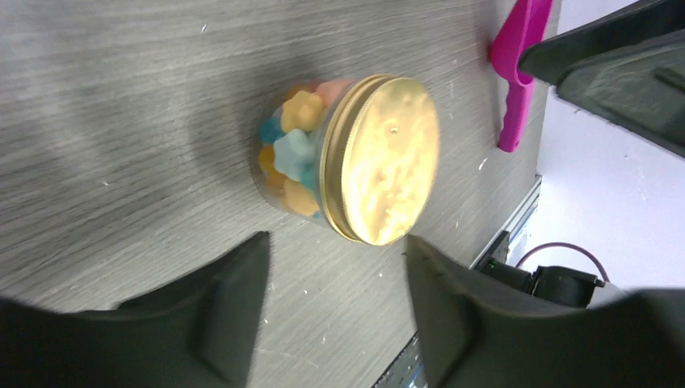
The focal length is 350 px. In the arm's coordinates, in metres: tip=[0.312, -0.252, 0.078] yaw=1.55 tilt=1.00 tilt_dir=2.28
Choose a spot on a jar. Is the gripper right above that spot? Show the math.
Jar: at (348, 135)
Spot straight below the gripper: (247, 207)
Error right in the picture ≈ 0.005 m
Error up in the picture ≈ 0.043 m
Picture right, in the arm's axes = (cos(yaw), sin(yaw)) = (cos(1.55), sin(1.55)) = (0.021, 1.000)
Picture up, in the arm's axes = (-sin(yaw), cos(yaw)) = (-1.000, 0.021)
Move = error right · picture right + error up · picture up = 0.005 · (0.021, 1.000) + 0.043 · (-1.000, 0.021) = (-0.043, 0.006) m
New position = tip + move = (0.312, -0.252) + (-0.043, 0.006) = (0.269, -0.246) m
Distance to move = √((-0.043)² + 0.006²) = 0.043 m
Lined up (within 0.02 m)? 0.043 ≥ 0.02, so no
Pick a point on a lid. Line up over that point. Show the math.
Lid: at (381, 141)
Spot straight below the gripper: (247, 207)
Error right in the picture ≈ 0.025 m
Error up in the picture ≈ 0.039 m
Picture right, in the arm's axes = (cos(yaw), sin(yaw)) = (cos(1.55), sin(1.55)) = (0.021, 1.000)
Picture up, in the arm's axes = (-sin(yaw), cos(yaw)) = (-1.000, 0.021)
Move = error right · picture right + error up · picture up = 0.025 · (0.021, 1.000) + 0.039 · (-1.000, 0.021) = (-0.038, 0.026) m
New position = tip + move = (0.312, -0.252) + (-0.038, 0.026) = (0.274, -0.226) m
Distance to move = √((-0.038)² + 0.026²) = 0.046 m
Lined up already (within 0.02 m)? 0.046 ≥ 0.02, so no
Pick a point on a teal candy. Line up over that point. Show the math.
Teal candy: at (272, 133)
Spot straight below the gripper: (247, 207)
Error right in the picture ≈ 0.003 m
Error up in the picture ≈ 0.041 m
Picture right, in the arm's axes = (cos(yaw), sin(yaw)) = (cos(1.55), sin(1.55)) = (0.021, 1.000)
Picture up, in the arm's axes = (-sin(yaw), cos(yaw)) = (-1.000, 0.021)
Move = error right · picture right + error up · picture up = 0.003 · (0.021, 1.000) + 0.041 · (-1.000, 0.021) = (-0.041, 0.004) m
New position = tip + move = (0.312, -0.252) + (-0.041, 0.004) = (0.271, -0.248) m
Distance to move = √((-0.041)² + 0.004²) = 0.041 m
Lined up already (within 0.02 m)? 0.041 ≥ 0.02, so no
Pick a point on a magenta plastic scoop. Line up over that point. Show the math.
Magenta plastic scoop: at (522, 31)
Spot straight below the gripper: (247, 207)
Error right in the picture ≈ 0.283 m
Error up in the picture ≈ 0.118 m
Picture right, in the arm's axes = (cos(yaw), sin(yaw)) = (cos(1.55), sin(1.55)) = (0.021, 1.000)
Picture up, in the arm's axes = (-sin(yaw), cos(yaw)) = (-1.000, 0.021)
Move = error right · picture right + error up · picture up = 0.283 · (0.021, 1.000) + 0.118 · (-1.000, 0.021) = (-0.112, 0.285) m
New position = tip + move = (0.312, -0.252) + (-0.112, 0.285) = (0.200, 0.033) m
Distance to move = √((-0.112)² + 0.285²) = 0.306 m
Lined up already (within 0.02 m)? 0.306 ≥ 0.02, so no
